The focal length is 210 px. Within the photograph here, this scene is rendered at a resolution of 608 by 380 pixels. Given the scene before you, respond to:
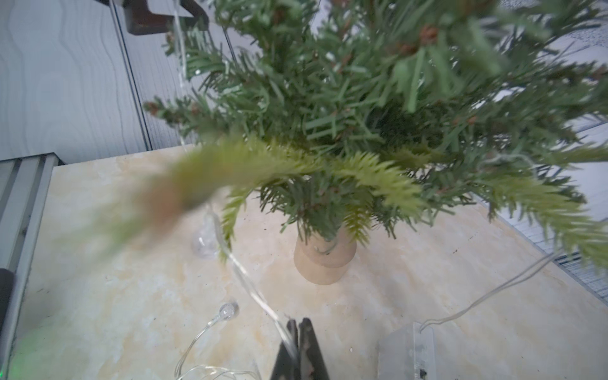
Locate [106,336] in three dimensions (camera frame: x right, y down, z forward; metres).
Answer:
(-0.202, 0.129, 0.220)

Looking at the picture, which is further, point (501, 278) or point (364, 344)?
point (501, 278)

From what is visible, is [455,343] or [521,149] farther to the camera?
[455,343]

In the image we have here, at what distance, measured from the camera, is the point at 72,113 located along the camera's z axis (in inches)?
12.72

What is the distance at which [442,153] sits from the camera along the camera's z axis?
0.340 ft

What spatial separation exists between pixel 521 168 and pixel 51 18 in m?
0.476

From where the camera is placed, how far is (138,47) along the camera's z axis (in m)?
0.312

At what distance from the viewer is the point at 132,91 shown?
0.341 meters

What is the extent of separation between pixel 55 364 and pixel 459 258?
51.1 cm

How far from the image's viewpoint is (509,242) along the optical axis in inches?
14.78

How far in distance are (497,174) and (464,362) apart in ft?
0.850

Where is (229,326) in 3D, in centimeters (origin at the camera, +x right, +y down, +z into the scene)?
(-7.9, 13.0, 23.9)

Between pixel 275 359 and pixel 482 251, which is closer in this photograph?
pixel 275 359

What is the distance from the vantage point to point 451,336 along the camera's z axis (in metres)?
0.264

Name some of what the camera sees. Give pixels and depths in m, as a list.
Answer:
- tan pot [324,263]: 0.257 m

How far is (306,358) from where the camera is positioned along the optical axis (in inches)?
2.77

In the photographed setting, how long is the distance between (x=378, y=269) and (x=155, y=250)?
308mm

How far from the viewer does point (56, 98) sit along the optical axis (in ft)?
1.000
